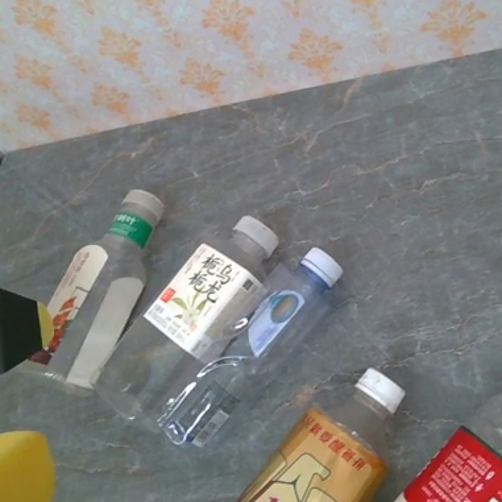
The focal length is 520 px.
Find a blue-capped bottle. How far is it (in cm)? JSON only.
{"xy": [204, 395], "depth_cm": 37.2}
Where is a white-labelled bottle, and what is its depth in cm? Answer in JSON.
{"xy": [216, 287], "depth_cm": 42.0}
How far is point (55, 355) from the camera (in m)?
0.431
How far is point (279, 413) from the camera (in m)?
0.399
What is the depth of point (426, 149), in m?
0.467
